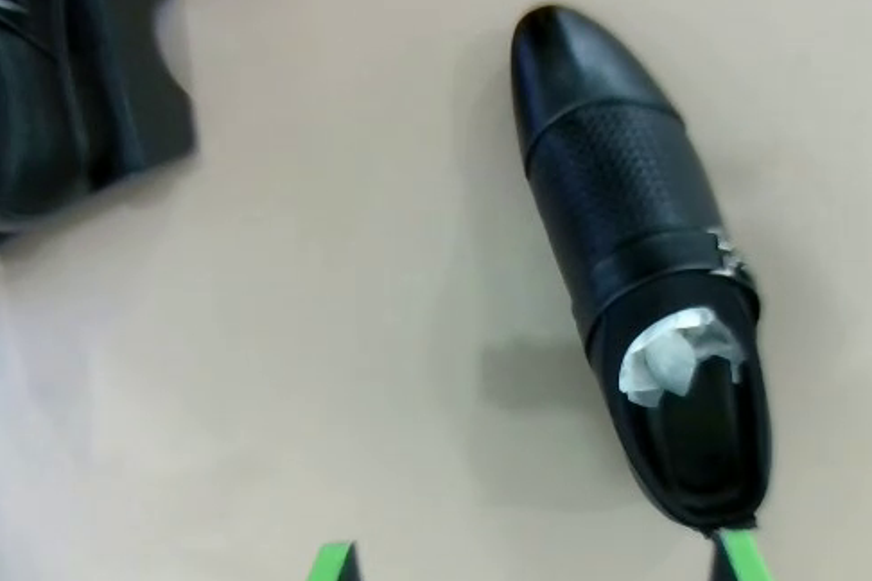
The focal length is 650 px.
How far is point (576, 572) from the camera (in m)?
0.38
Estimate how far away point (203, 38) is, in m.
0.34
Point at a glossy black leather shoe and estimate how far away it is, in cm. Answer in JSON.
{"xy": [664, 300], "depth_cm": 25.9}
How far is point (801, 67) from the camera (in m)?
0.32
